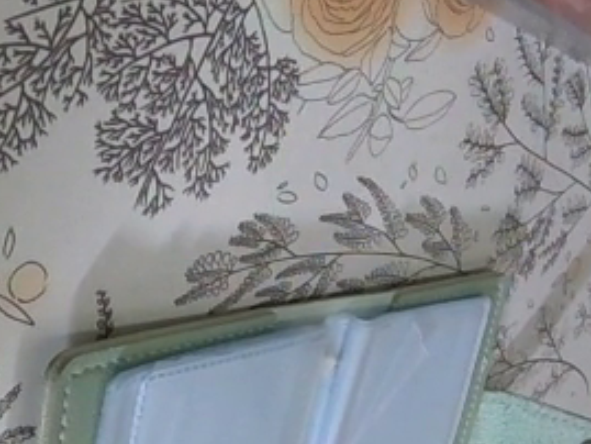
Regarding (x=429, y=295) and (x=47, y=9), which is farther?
(x=429, y=295)

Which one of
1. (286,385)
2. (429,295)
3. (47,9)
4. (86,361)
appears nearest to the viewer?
(47,9)

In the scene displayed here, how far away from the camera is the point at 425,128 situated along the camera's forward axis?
0.691 feet

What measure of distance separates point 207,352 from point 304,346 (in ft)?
0.093

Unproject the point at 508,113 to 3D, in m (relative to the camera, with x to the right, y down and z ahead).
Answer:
(0.057, -0.030, 0.239)

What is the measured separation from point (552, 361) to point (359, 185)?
0.519 ft

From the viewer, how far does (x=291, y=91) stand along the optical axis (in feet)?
0.560

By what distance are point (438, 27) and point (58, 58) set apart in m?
0.103

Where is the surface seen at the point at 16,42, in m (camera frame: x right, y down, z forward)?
(-0.041, -0.026, 0.122)

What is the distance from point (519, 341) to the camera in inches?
11.57

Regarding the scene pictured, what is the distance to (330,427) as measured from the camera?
0.203 m

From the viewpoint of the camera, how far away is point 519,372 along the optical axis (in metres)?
0.304

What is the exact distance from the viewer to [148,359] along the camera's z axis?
0.527 ft

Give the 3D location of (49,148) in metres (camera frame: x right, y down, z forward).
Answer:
(-0.039, -0.012, 0.132)

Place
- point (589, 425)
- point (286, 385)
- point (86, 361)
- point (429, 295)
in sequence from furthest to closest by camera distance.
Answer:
point (589, 425) → point (429, 295) → point (286, 385) → point (86, 361)

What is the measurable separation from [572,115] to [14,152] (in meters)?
0.191

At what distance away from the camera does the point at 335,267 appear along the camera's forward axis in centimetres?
20.1

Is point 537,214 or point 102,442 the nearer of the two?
point 102,442

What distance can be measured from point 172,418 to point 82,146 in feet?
0.193

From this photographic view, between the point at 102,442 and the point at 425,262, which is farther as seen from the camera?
the point at 425,262

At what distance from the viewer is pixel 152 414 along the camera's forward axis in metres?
0.160

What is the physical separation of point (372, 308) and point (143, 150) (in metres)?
0.089

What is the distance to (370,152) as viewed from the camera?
0.648 ft
